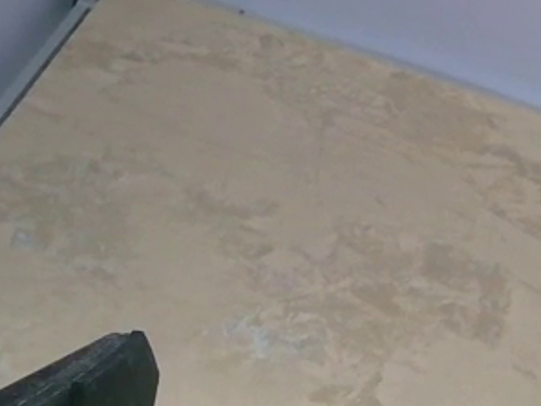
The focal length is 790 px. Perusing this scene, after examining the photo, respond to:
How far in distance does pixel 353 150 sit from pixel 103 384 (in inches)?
21.29

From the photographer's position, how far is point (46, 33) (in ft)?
2.407

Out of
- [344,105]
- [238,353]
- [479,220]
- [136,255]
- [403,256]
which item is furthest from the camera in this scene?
[344,105]

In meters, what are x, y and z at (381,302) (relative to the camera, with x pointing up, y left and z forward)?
(-0.071, -0.079, 0.552)

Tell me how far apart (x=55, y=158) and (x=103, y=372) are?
0.484m

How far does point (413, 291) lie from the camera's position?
1.851 feet

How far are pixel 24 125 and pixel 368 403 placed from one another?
32.0 centimetres

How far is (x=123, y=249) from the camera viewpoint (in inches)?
21.50

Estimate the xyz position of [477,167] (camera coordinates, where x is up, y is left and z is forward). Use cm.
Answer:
(3.1, -18.2, 66.9)

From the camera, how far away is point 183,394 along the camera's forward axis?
480 millimetres

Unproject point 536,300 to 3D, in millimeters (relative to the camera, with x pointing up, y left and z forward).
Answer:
(-75, -203, 576)

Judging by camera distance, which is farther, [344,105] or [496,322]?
[344,105]

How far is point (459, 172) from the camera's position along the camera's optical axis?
66.0 centimetres

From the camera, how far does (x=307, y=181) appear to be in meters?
0.621

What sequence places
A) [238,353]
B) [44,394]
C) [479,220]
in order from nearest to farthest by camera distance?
[44,394], [238,353], [479,220]

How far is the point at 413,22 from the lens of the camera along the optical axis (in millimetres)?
755

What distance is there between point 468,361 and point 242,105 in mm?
284

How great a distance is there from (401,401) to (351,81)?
32.6 cm

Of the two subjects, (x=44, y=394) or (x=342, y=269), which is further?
(x=342, y=269)

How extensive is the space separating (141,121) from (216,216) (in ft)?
0.357

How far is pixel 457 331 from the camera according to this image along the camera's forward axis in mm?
545

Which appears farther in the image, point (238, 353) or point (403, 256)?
point (403, 256)

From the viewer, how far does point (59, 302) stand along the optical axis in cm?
51.1
